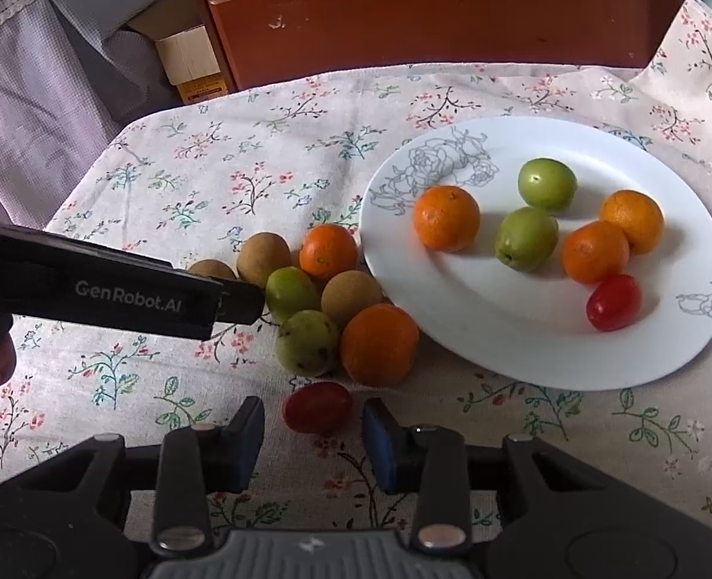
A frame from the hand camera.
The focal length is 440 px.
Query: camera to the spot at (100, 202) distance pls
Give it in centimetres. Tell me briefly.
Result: From the viewpoint of this photo, the spot at (100, 202) is 32.7 cm away.
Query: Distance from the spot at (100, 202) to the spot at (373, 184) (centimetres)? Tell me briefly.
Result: The 3D distance between the spot at (373, 184) and the spot at (100, 202) comes to 24.0 cm.
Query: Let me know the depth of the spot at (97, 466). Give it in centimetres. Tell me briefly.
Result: The estimated depth of the spot at (97, 466) from the camera is 6.7 cm.
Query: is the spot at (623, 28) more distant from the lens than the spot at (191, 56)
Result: no
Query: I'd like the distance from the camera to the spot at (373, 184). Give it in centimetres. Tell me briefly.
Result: The range from the camera to the spot at (373, 184) is 24.7 cm.
